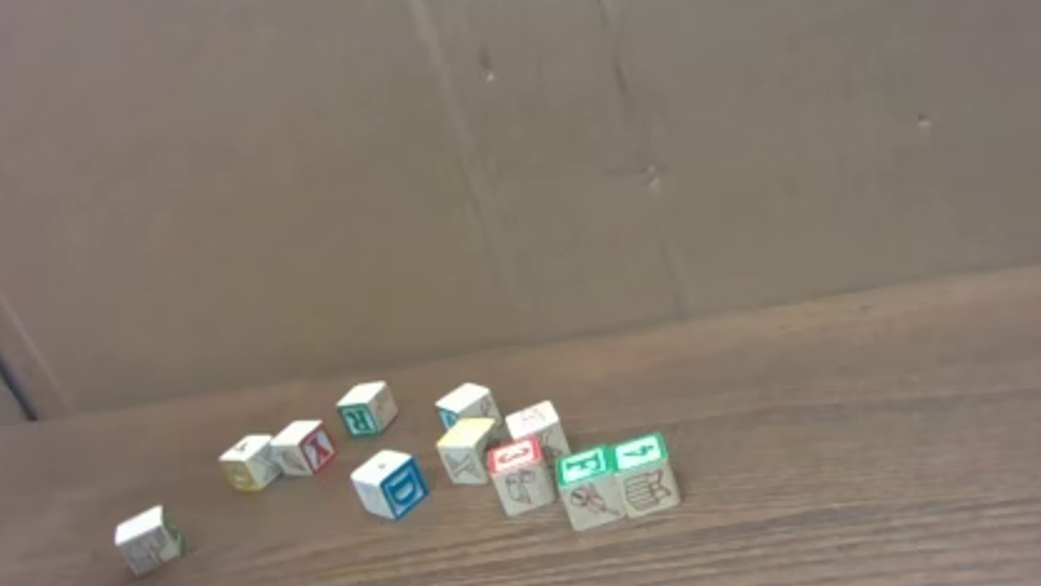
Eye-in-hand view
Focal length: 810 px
<question>Is the width of the whitish cube at (x=389, y=482) small enough for fingers that open to 2 centimetres?
(a) Yes
(b) No</question>
<answer>(b) No</answer>
<question>which way does the pale cube at (x=589, y=489) need to move to get to the whitish cube at (x=389, y=482)? left or right?
(a) right
(b) left</question>
<answer>(b) left</answer>
